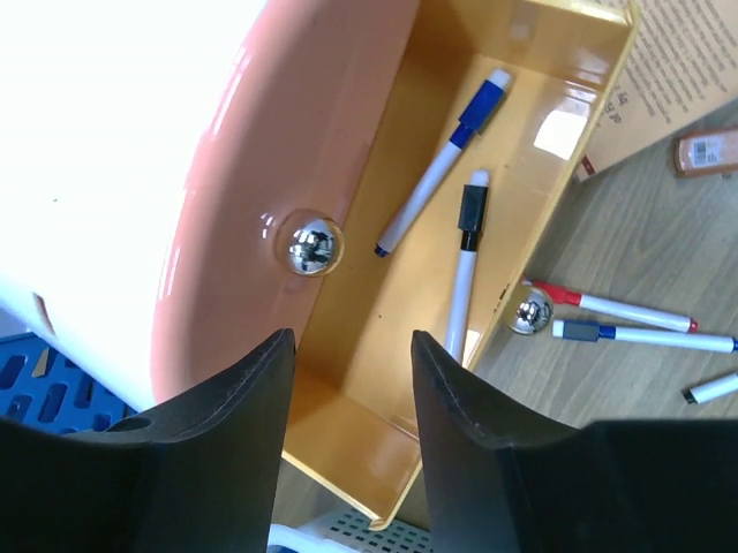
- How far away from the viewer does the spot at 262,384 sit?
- 10.4cm.
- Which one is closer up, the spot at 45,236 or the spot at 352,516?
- The spot at 45,236.
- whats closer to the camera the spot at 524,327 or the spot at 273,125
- The spot at 273,125.
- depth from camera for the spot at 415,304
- 25.5cm.
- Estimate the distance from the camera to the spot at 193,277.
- 12.4cm.
